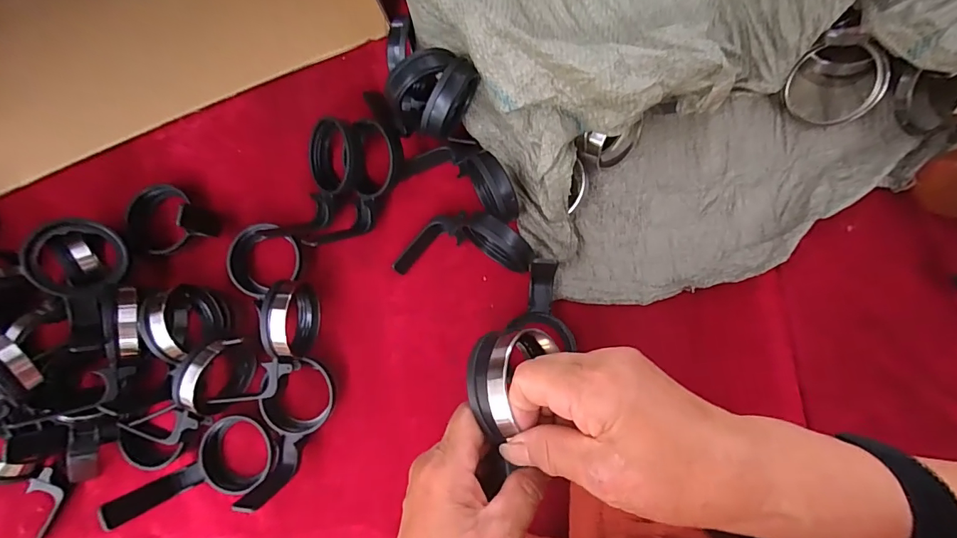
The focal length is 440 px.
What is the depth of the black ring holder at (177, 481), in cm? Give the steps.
Endpoints: (107, 530), (256, 421)
Physical size ≈ 16.5 cm
Apparent size = √((256 − 107)² + (530 − 421)²) = 185 px
Depth = focal length × physical size ÷ apparent size = 440 × 16.5 ÷ 185 = 39.2 cm
